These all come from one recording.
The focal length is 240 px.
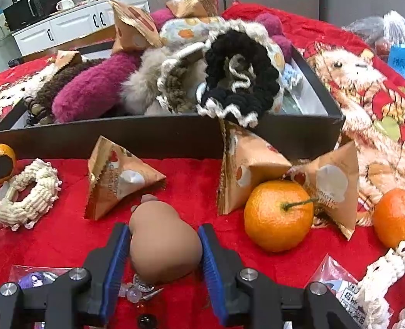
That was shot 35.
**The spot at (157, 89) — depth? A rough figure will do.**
Approximately 7 inches.

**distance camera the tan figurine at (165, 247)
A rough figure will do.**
Approximately 4 inches.

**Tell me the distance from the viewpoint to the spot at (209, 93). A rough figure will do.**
Approximately 5 inches.

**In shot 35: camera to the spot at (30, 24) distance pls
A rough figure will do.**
Approximately 51 inches.

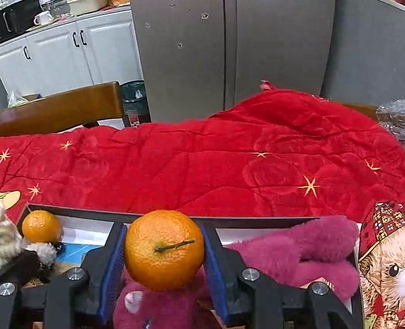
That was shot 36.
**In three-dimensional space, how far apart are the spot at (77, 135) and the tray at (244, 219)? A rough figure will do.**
Approximately 10 inches.

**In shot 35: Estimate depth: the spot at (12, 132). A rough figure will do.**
Approximately 6 inches.

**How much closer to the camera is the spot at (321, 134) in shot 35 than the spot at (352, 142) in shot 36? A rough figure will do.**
6 inches.

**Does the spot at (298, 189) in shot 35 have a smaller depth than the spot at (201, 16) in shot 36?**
Yes.

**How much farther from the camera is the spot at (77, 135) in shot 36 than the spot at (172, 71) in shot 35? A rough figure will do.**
6 inches.

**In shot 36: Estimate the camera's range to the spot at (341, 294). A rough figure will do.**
Approximately 5 inches.

